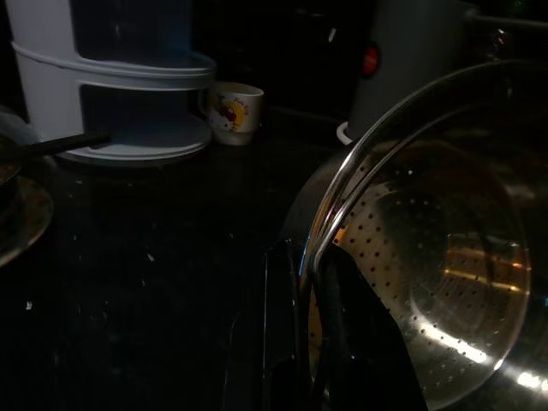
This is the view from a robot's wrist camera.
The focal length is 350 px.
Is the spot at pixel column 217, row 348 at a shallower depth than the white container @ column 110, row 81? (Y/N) Y.
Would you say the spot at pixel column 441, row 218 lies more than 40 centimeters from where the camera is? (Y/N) N.
